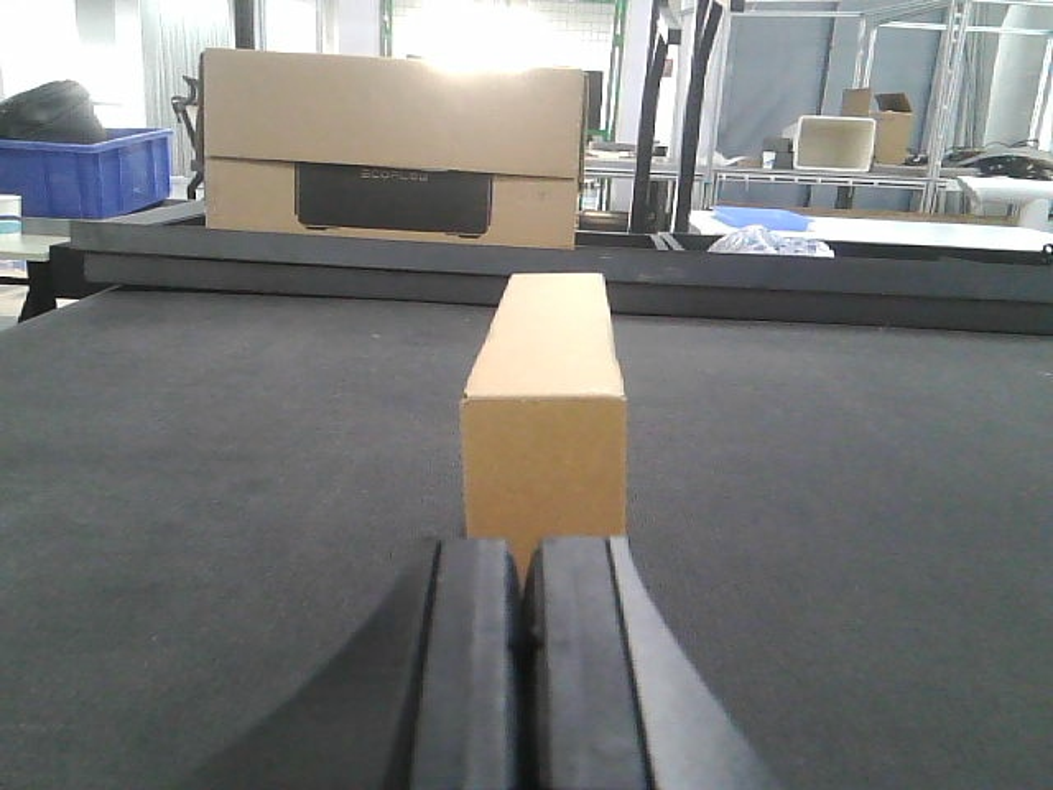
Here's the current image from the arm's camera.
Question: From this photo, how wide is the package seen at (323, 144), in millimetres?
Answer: 215

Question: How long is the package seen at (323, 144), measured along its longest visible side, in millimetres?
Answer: 470

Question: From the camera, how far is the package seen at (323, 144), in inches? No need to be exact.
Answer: 40

